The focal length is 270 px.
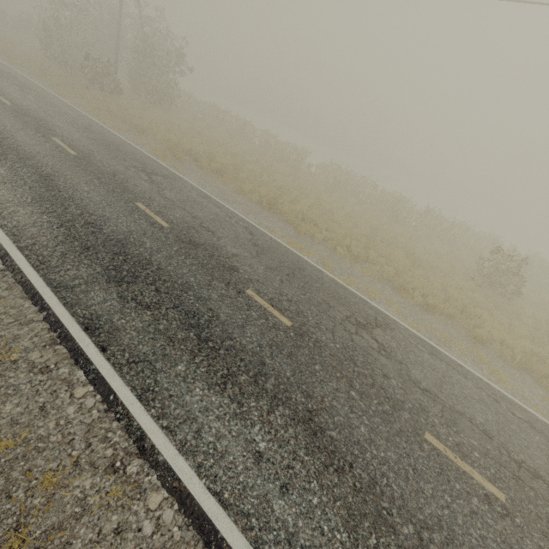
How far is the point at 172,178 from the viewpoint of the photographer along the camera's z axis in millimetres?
12102

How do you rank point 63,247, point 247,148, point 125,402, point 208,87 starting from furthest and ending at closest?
point 208,87, point 247,148, point 63,247, point 125,402

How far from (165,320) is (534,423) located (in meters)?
9.38

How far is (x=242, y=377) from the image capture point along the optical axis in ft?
17.0

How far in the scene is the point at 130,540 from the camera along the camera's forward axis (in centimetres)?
322

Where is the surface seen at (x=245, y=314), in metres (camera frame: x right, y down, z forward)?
(-0.69, 0.95, 6.55)

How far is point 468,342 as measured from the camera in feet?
31.2

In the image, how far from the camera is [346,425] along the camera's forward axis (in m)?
5.05

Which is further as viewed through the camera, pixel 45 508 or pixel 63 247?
pixel 63 247

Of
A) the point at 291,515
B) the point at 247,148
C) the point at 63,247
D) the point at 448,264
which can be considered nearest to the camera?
the point at 291,515

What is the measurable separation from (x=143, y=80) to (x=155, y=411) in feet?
91.0

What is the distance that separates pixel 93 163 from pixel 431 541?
13913mm

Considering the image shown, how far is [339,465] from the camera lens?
445 cm

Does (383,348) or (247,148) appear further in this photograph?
(247,148)

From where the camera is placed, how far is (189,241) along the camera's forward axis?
829cm

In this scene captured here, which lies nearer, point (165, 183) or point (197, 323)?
point (197, 323)

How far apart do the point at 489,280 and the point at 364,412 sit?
45.8 ft

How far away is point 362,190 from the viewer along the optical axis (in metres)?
23.0

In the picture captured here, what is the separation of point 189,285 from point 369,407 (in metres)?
4.83

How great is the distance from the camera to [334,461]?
14.7 ft

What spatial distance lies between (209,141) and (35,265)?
17.6 m

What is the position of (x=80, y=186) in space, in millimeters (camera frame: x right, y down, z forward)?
(-6238, -2823, 8812)

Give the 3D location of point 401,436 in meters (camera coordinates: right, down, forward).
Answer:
(2.43, 3.09, 5.25)
